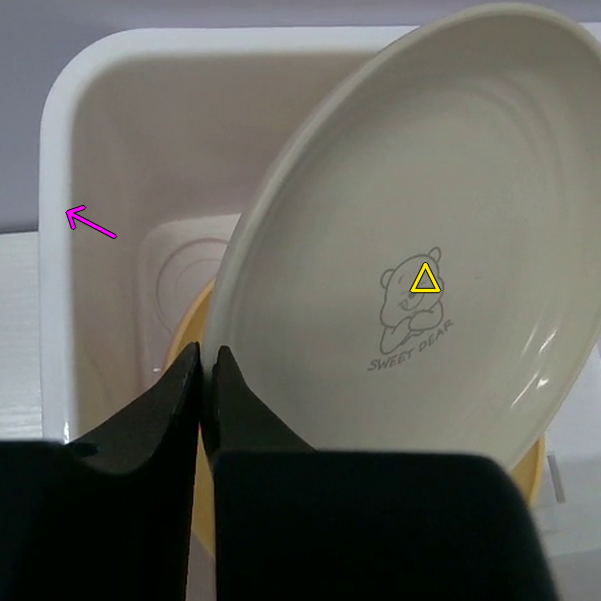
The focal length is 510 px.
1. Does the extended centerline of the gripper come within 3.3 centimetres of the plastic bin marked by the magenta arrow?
No
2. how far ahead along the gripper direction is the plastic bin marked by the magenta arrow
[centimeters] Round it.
About 5 centimetres, forward only.
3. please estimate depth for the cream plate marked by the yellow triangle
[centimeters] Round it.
18 centimetres or so.
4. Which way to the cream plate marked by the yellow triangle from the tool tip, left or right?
Right!
